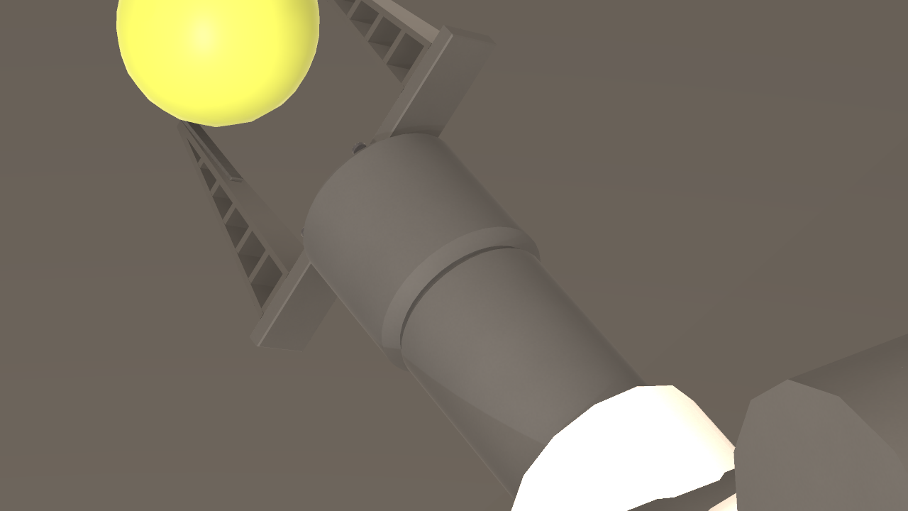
<question>ok so point (164, 177) and point (430, 277), which one is further away from the camera in this shot</question>
<answer>Point (164, 177).</answer>
<question>Checking: how far is point (669, 57) from my camera right now? [m]</question>
<answer>About 2.8 m.</answer>
<question>How far away from the viewer does point (177, 63) sit? [m]</question>
<answer>About 1.0 m.</answer>
<question>Give me the range from the camera to point (880, 270). [m]</question>
<answer>About 2.5 m.</answer>
<question>distance camera point (410, 268)
[m]</question>
<answer>About 0.9 m.</answer>
<question>Give the depth of point (820, 350) relative to the camera. [m]</question>
<answer>About 2.4 m.</answer>
<question>How far apart are point (669, 57) and point (880, 270) in real space, point to point? [m]</question>
<answer>About 0.4 m.</answer>
